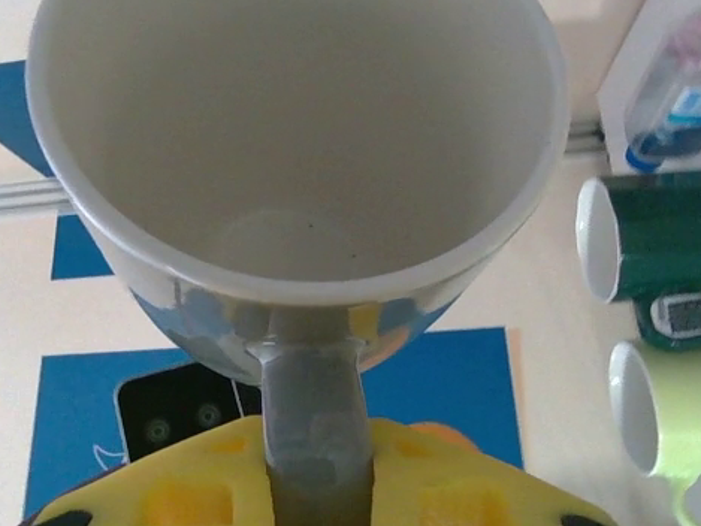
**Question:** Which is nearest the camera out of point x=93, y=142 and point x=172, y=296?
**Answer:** point x=172, y=296

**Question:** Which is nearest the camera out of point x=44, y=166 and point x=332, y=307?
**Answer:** point x=332, y=307

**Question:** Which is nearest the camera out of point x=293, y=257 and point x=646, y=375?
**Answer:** point x=293, y=257

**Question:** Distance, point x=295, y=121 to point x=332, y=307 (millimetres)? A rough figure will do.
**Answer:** 77

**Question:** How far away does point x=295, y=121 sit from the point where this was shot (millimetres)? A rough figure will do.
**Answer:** 139

